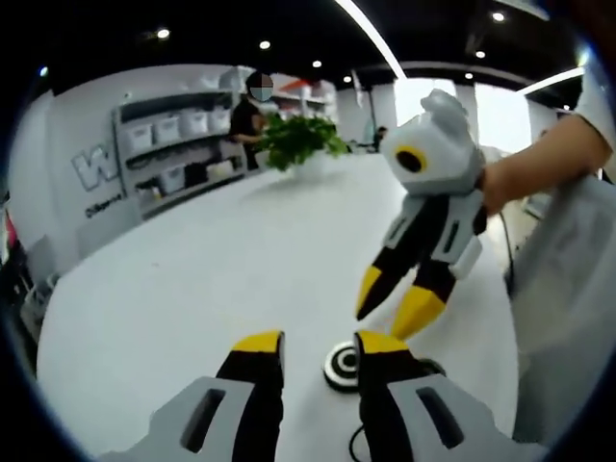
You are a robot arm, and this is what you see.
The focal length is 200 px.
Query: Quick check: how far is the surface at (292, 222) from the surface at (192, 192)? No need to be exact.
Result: 2280 mm
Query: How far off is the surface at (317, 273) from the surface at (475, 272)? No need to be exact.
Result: 226 mm
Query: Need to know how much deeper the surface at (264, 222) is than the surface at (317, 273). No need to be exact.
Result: 194 mm
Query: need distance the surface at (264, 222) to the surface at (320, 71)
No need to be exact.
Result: 4642 mm
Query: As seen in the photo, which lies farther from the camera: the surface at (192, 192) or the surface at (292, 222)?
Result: the surface at (192, 192)
